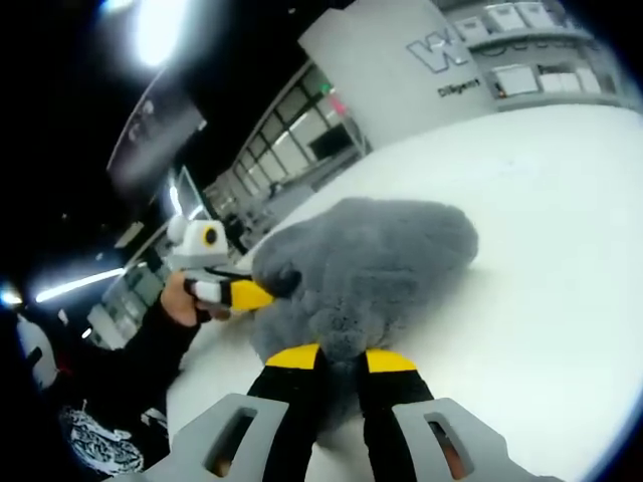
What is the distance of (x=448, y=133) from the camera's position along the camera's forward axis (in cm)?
58.4

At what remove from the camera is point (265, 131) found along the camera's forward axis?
4215 mm

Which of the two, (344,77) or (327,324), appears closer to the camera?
(327,324)

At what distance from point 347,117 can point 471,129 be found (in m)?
2.212

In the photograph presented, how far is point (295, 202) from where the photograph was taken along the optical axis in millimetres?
2410

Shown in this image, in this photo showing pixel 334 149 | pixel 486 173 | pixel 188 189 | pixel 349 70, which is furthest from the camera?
pixel 334 149

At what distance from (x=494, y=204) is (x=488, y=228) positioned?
46mm

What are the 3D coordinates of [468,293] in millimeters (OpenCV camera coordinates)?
(99, 32, 134)

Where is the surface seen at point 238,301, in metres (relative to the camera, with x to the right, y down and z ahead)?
(-0.098, 0.052, 0.193)

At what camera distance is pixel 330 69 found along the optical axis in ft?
6.529

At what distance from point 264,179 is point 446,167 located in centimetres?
583.2

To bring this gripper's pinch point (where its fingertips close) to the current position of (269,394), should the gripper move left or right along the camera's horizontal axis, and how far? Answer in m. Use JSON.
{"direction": "left", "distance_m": 0.035}

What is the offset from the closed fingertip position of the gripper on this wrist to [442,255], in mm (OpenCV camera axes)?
(59, -52, 0)

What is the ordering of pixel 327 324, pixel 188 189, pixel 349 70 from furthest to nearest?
1. pixel 349 70
2. pixel 188 189
3. pixel 327 324

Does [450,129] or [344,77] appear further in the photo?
[344,77]

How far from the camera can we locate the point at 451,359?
0.341ft

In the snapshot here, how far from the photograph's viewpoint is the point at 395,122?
7.130 ft

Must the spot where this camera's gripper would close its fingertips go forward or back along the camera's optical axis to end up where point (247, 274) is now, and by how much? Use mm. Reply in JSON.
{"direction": "forward", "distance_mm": 132}

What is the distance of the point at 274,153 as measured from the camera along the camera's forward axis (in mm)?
4562

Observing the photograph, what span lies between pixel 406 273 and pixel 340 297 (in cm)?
4.2

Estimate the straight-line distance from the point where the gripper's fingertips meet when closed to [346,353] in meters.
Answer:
0.029

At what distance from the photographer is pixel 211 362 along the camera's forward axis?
0.806 ft

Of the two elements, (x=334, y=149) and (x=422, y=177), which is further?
(x=334, y=149)

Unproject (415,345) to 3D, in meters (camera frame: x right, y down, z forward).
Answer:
(0.055, 0.066, 0.128)

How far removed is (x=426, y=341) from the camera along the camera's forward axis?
126mm

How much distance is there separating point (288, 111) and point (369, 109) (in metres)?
2.191

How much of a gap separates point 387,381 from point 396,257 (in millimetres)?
73
